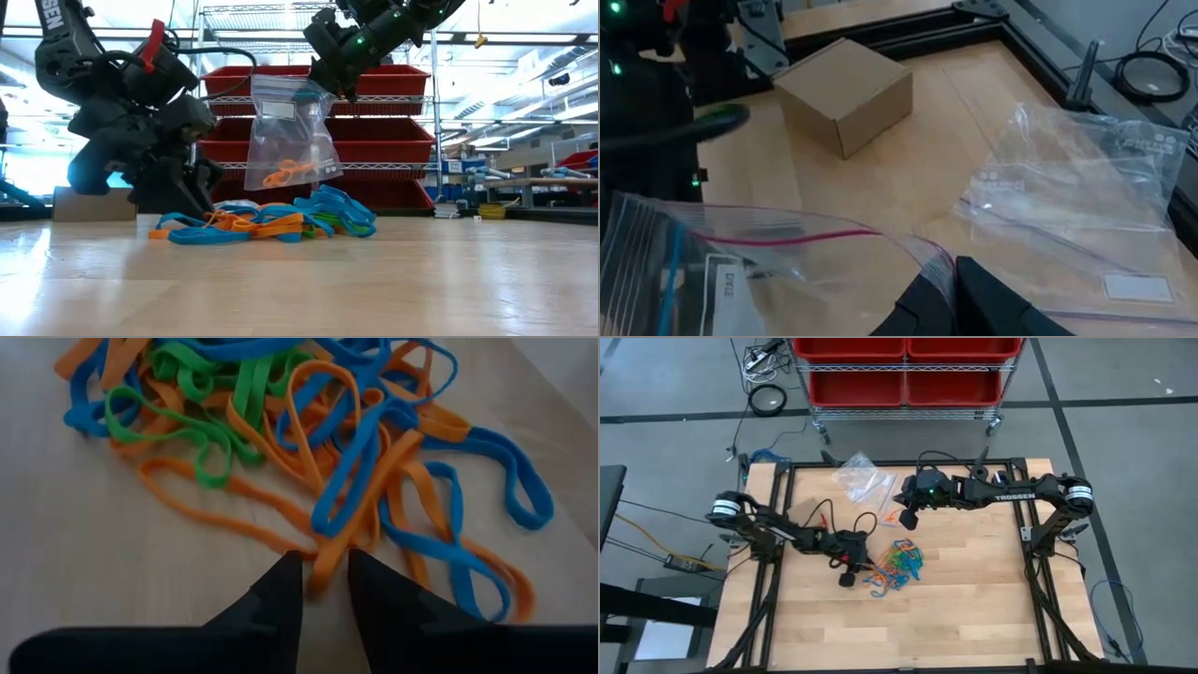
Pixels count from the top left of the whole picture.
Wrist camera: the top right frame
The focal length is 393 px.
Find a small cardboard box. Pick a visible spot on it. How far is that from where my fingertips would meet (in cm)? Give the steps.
Where the fingertips would meet: pixel (949, 273), depth ≈ 10.9 cm
Small cardboard box: pixel (844, 94), depth ≈ 38.5 cm
Ahead = object depth − fingertip depth = 38.5 − 10.9 = 27.6 cm
Right of the fingertips ≈ -7.6 cm
Down from the fingertips ≈ -12.8 cm
Straight-line distance = √(ahead² + right² + down²) = √(27.6² + (-7.6)² + (-12.8)²) = 31.4 cm
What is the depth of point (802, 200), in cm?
37.2
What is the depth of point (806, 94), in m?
0.387
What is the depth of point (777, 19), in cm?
53.5
